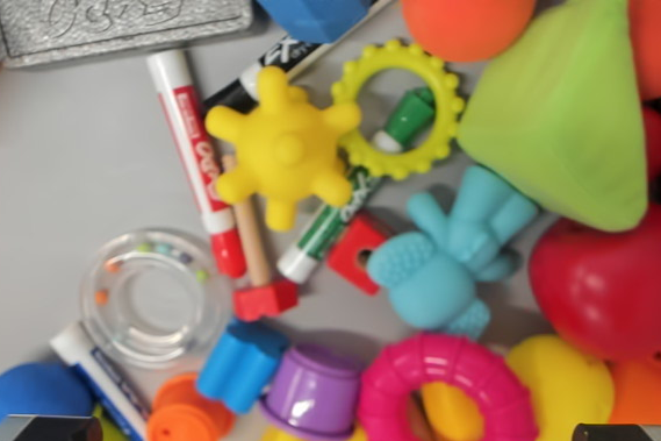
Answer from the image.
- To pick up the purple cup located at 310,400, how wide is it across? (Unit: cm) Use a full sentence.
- The true width of the purple cup located at 310,400 is 4.9 cm.
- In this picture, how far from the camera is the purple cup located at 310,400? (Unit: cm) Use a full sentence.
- The purple cup located at 310,400 sits 31.8 cm from the camera.
